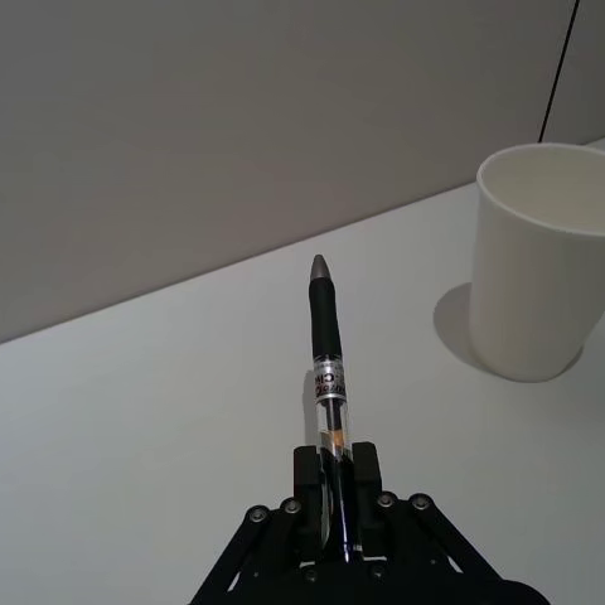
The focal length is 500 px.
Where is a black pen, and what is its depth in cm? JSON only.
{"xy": [329, 372], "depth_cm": 18.3}
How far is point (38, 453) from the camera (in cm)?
25.2
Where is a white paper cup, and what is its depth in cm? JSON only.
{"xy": [570, 213], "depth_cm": 27.4}
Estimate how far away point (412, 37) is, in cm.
34.2
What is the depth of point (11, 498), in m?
0.23
